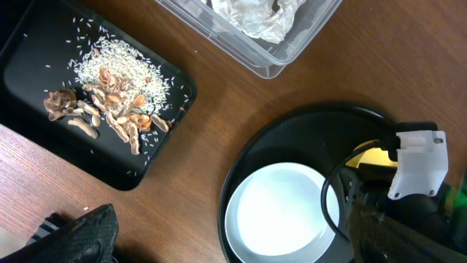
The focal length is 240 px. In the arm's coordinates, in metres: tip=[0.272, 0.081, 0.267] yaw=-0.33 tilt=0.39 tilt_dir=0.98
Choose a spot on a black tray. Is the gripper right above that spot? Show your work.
Black tray: pixel (34, 50)
Spot straight below the gripper: (215, 138)
Error right in the picture ~ -0.253 m
Error up in the picture ~ 0.127 m
Picture right, in the arm's axes = (cos(yaw), sin(yaw)) = (cos(-0.33), sin(-0.33)) = (0.946, -0.324)
Picture up, in the arm's axes = (-sin(yaw), cos(yaw)) = (0.324, 0.946)
Move = error right * picture right + error up * picture up = -0.253 * (0.946, -0.324) + 0.127 * (0.324, 0.946) = (-0.198, 0.202) m
Target = tip + move = (0.272, 0.081) + (-0.198, 0.202) = (0.074, 0.283) m
Length of the move = sqrt((-0.198)**2 + 0.202**2) = 0.283 m
Lined up (within 0.02 m)? 0.283 >= 0.02, so no
